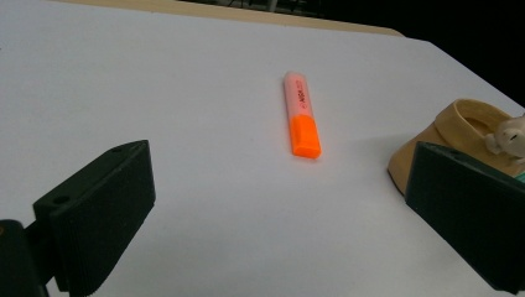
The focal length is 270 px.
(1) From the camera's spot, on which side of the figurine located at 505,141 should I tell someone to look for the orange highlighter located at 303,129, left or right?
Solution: Left
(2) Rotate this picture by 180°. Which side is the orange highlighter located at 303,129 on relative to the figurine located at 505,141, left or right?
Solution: Right
